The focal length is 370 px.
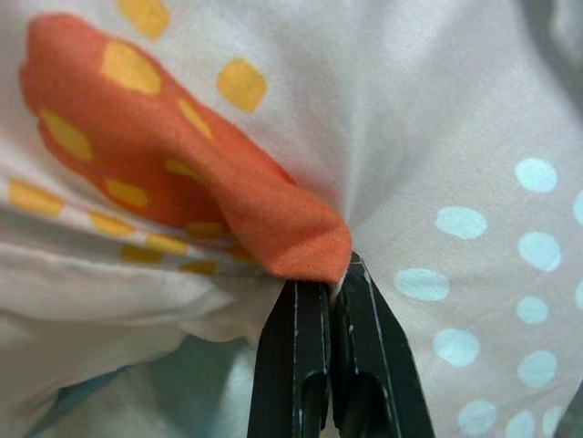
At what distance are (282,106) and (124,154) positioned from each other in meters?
0.033

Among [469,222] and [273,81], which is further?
[469,222]

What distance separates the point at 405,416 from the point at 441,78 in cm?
7.6

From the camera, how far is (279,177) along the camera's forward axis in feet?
0.263

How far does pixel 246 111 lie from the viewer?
7.7cm

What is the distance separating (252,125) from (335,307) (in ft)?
0.138

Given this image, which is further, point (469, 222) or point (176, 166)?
point (469, 222)

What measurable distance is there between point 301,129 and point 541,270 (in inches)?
3.47

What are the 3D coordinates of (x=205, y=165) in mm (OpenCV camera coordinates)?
(-15, -9, 66)

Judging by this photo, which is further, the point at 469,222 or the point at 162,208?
the point at 469,222

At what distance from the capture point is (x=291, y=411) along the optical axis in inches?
2.42

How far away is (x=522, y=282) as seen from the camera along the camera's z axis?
113mm

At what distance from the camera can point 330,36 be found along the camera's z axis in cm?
7.4

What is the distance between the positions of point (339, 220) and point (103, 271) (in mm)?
50

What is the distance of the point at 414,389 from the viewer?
65 millimetres

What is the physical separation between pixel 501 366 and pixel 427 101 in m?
0.087

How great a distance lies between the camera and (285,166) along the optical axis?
0.273ft

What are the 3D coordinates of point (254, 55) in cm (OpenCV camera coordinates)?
(-0.8, -3.2, 7.4)

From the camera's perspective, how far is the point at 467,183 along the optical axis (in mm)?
103

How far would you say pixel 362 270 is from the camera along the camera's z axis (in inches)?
3.15

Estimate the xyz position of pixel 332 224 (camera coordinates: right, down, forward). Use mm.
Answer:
(8, 1, 76)
